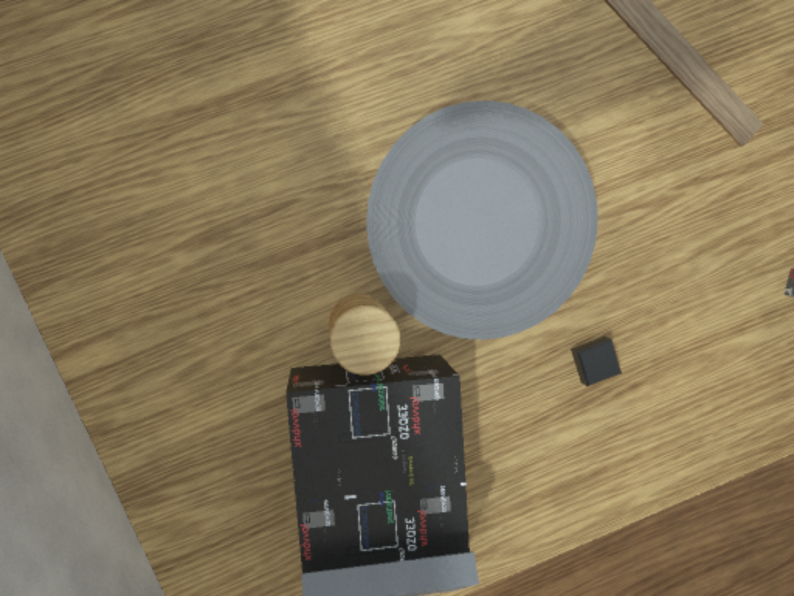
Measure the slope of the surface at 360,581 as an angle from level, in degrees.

34

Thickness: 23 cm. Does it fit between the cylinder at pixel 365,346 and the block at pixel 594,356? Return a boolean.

false

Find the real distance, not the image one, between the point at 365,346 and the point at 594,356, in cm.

16

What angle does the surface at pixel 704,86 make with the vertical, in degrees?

90

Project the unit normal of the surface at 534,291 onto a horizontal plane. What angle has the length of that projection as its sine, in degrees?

32

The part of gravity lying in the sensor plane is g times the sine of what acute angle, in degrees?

9

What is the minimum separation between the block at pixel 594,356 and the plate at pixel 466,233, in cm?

4

